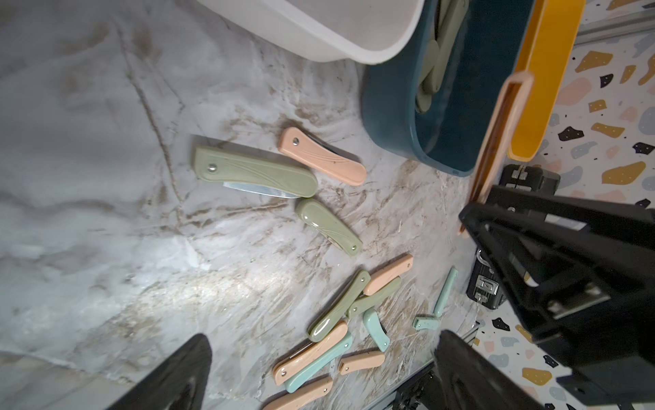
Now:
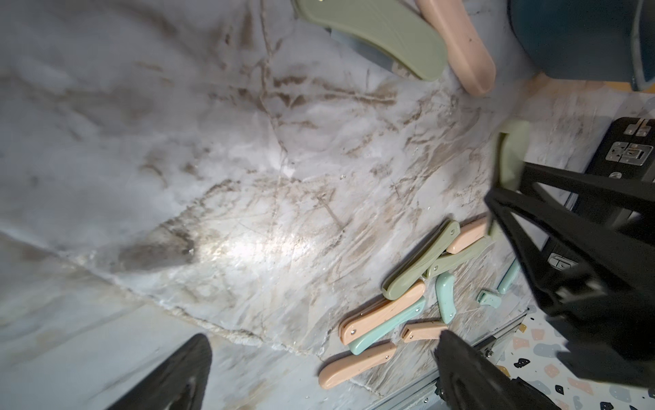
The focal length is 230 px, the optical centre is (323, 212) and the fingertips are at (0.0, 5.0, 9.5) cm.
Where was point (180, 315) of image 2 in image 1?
[124, 382]
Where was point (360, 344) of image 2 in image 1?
[292, 383]
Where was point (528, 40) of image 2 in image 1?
[385, 146]
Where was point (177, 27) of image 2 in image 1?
[114, 205]
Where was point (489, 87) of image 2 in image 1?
[362, 180]
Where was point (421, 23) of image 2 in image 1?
[288, 169]
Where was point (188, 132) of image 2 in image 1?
[125, 259]
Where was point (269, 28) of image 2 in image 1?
[179, 188]
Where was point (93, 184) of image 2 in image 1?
[56, 305]
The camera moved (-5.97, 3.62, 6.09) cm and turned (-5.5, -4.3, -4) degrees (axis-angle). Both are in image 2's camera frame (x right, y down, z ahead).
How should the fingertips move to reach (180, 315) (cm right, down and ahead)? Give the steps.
In image 1: (124, 382)
Lens distortion: small
Without the rotation = (124, 382) rotated by (5.5, 4.3, 4) degrees = (153, 330)
Disparity in x = 153 - 180 = -27 px
Pixels from centre = 153 - 323 = -170 px
Depth = (focal length · move right - pixels from centre · move ahead) / disparity = (230 · (-5.97) - (-170) · 6.09) / (-27) = (-1373.1 - (-1035.3)) / (-27) = -337.8 / (-27) = 12.5 cm
Right of the camera ≈ -7.8 cm
Down from the camera ≈ 5.2 cm
Offset = (right, down, depth) - fingertips = (-7.8, 5.2, 12.5) - (0.0, 5.0, 9.5) = (-7.8, 0.2, 3.0) cm
If I closed now, would that point be between the fingertips? no
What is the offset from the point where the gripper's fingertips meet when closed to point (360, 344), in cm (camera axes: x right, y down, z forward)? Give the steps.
In image 1: (292, 383)
Lens distortion: small
Without the rotation = (292, 383) rotated by (5.5, 4.3, 4) degrees = (301, 348)
Disparity in x = 301 - 360 = -59 px
Pixels from centre = 301 - 323 = -22 px
Depth = (focal length · move right - pixels from centre · move ahead) / disparity = (230 · (-5.97) - (-22) · 6.09) / (-59) = (-1373.1 - (-133.98)) / (-59) = -1239.12 / (-59) = 21.0 cm
Right of the camera ≈ 3.4 cm
Down from the camera ≈ 11.2 cm
Offset = (right, down, depth) - fingertips = (3.4, 11.2, 21.0) - (0.0, 5.0, 9.5) = (3.4, 6.2, 11.5) cm
If I closed now, would that point be between the fingertips? no
